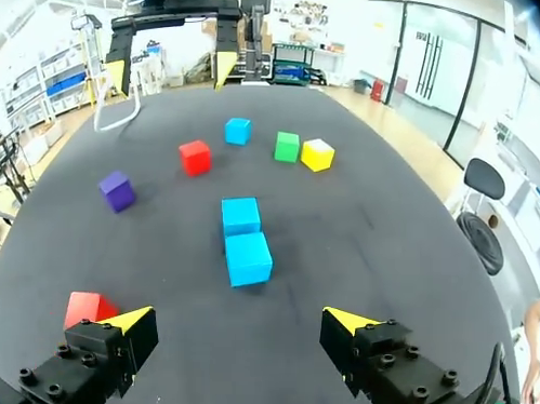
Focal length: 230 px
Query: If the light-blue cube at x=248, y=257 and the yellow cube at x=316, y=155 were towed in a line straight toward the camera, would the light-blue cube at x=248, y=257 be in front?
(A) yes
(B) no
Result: A
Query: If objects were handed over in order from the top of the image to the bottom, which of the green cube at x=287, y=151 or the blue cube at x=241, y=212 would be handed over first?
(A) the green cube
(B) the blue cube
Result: A
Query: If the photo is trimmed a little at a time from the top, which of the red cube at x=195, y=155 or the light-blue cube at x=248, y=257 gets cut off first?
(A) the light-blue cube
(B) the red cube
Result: B
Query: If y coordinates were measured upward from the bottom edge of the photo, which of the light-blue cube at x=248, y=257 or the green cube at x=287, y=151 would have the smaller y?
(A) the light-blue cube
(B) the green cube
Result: A
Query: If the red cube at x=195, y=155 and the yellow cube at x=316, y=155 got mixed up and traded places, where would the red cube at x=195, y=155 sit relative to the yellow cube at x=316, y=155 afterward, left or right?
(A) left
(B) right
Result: B
